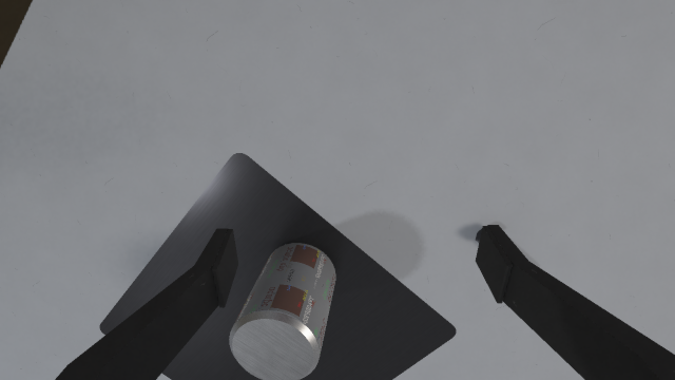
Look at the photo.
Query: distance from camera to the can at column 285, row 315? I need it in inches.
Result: 11.5 inches
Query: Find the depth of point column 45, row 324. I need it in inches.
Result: 19.0 inches
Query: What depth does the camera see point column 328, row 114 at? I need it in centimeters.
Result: 33.6 centimeters
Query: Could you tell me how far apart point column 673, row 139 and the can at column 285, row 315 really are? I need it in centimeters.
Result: 33.9 centimeters
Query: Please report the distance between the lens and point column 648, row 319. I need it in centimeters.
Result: 37.6 centimeters
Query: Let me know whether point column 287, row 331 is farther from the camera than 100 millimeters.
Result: Yes
